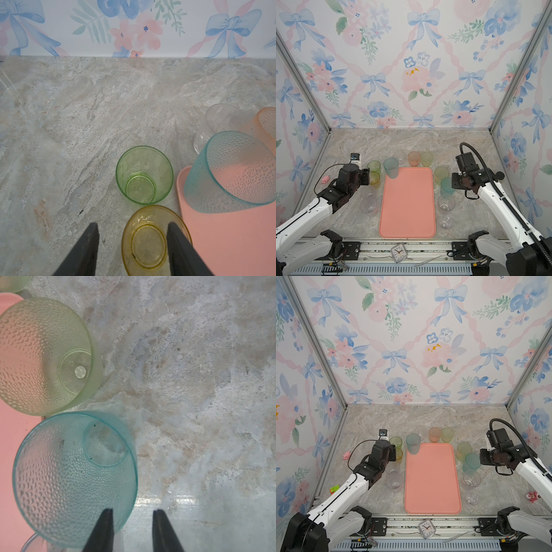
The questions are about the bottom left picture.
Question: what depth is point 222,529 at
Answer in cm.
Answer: 24.9 cm

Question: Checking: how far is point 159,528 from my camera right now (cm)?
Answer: 8.3 cm

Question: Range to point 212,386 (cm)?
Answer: 23.7 cm

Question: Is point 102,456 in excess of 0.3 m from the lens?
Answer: no

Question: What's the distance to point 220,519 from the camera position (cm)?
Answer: 24.8 cm

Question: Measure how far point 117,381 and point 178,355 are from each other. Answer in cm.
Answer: 7.3 cm

